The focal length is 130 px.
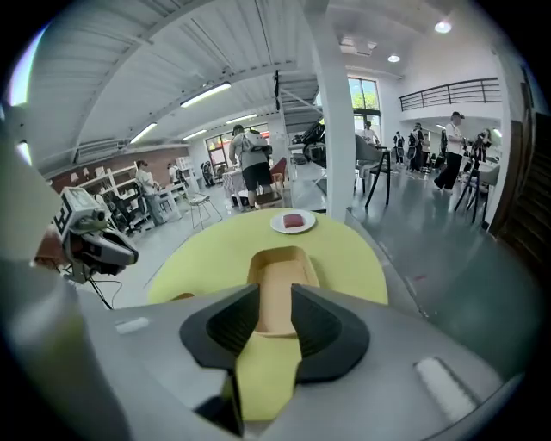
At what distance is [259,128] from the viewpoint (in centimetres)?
439.0

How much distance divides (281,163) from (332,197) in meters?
1.831

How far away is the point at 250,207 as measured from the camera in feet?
7.545

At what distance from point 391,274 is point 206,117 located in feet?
18.141

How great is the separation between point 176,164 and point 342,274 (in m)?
6.143

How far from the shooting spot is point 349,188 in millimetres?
1246

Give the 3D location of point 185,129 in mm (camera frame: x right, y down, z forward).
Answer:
(-3304, -3343, 3616)

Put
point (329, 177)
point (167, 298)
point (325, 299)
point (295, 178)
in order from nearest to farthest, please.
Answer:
point (325, 299) → point (167, 298) → point (329, 177) → point (295, 178)

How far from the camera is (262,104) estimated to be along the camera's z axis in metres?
3.385

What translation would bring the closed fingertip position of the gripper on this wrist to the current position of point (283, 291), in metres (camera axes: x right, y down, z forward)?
(0.022, 0.079, 0.118)

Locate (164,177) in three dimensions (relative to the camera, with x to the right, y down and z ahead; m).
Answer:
(-4.109, -1.623, 3.827)

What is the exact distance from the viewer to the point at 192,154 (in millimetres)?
4577

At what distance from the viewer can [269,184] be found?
7.233 feet

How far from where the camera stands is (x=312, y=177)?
154.1 centimetres

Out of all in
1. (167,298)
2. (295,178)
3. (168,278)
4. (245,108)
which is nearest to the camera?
(167,298)

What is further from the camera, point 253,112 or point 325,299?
point 253,112

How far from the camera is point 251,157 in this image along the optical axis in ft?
5.996

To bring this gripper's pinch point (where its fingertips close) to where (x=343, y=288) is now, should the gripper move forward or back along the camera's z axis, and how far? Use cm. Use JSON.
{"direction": "forward", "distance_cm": 10.0}

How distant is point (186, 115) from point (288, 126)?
11.012 ft

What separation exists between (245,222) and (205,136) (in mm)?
5622

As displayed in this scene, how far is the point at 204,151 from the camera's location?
4491 millimetres

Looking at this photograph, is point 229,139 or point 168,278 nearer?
point 168,278

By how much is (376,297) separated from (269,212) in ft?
1.469

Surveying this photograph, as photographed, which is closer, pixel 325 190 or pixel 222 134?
pixel 325 190

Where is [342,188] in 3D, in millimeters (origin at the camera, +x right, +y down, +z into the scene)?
(701, -342, 1260)

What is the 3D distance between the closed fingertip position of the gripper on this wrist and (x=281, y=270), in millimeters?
171

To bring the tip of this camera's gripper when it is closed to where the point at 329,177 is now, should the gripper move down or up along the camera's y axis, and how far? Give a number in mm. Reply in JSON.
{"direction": "up", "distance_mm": 522}
